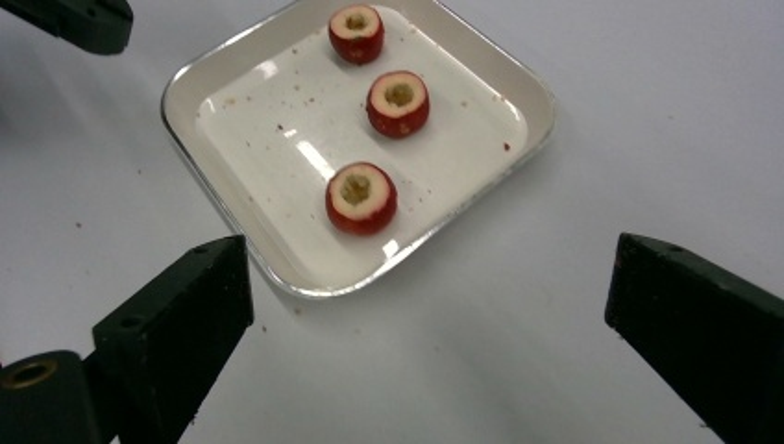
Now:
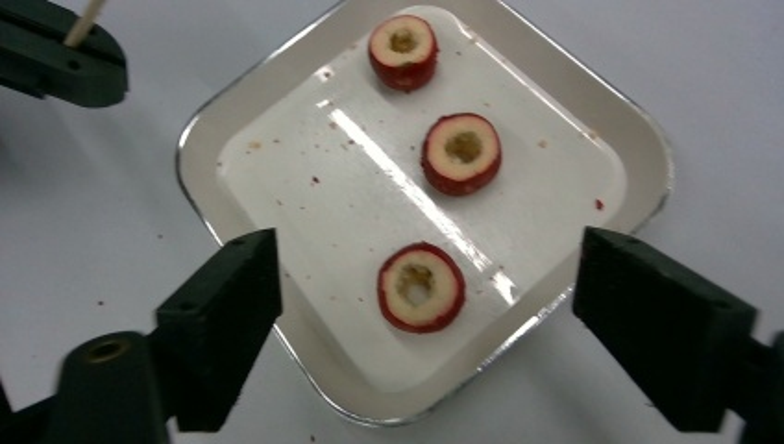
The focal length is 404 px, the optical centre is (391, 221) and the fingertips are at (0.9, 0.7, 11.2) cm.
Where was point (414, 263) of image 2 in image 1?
[356, 173]
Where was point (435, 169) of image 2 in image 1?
[375, 108]
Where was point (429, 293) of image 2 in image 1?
[367, 196]
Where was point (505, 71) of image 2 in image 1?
[437, 52]
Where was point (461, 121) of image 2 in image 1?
[398, 76]
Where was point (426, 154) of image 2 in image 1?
[369, 99]
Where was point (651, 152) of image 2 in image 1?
[542, 103]
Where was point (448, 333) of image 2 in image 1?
[380, 238]
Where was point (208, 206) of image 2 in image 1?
[186, 140]
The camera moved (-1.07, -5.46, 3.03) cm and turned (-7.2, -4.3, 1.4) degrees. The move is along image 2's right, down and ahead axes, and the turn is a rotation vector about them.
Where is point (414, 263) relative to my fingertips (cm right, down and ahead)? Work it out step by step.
Match in image 1: (356, 173)
Lens distortion: small
Without the rotation = (356, 173) rotated by (7.2, 4.3, -1.4) degrees = (384, 121)
Shift in y = 121 - 263 = -142 px
Pixels from centre = 121 - 221 = -100 px
Depth = (focal length · move down - pixels from centre · move ahead) / shift = (404 · (-5.46) - (-100) · 3.03) / (-142) = (-2205.84 - (-303)) / (-142) = -1902.84 / (-142) = 13.4 cm
Right of the camera = (x - centre x) · depth / focal length = (414 - 391) · 13.4 / 404 = 0.8 cm
Down from the camera = (y - centre y) · depth / focal length = (263 - 221) · 13.4 / 404 = 1.4 cm
Offset = (right, down, depth) - fingertips = (0.8, 1.4, 13.4) - (0.9, 0.7, 11.2) = (-0.1, 0.7, 2.2) cm
Is that point where the fingertips would close? no
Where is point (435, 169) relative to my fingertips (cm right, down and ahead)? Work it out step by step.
Match in image 1: (375, 108)
Lens distortion: small
Without the rotation = (375, 108) rotated by (7.2, 4.3, -1.4) degrees = (402, 51)
Shift in y = 51 - 169 = -118 px
Pixels from centre = 51 - 221 = -170 px
Depth = (focal length · move down - pixels from centre · move ahead) / shift = (404 · (-5.46) - (-170) · 3.03) / (-118) = (-2205.84 - (-515.1)) / (-118) = -1690.74 / (-118) = 14.3 cm
Right of the camera = (x - centre x) · depth / focal length = (435 - 391) · 14.3 / 404 = 1.6 cm
Down from the camera = (y - centre y) · depth / focal length = (169 - 221) · 14.3 / 404 = -1.8 cm
Offset = (right, down, depth) - fingertips = (1.6, -1.8, 14.3) - (0.9, 0.7, 11.2) = (0.7, -2.5, 3.1) cm
Is that point where the fingertips would close? no
